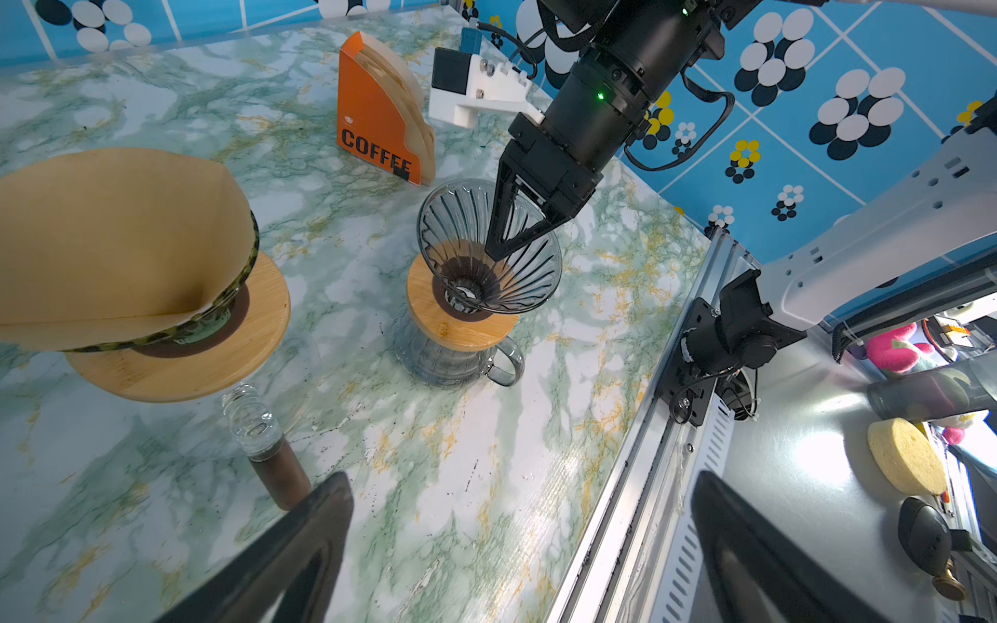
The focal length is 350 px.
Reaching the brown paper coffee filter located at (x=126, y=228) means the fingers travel 19.7cm to the left, 3.4cm up and 11.1cm forward.
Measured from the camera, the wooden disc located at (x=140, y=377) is 18.2cm away.
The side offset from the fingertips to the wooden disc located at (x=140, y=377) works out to 19.7cm to the left.
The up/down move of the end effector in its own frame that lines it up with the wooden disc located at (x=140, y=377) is 3.3cm down.
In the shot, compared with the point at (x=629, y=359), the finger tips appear lower.
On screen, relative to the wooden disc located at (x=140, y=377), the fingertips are lower.
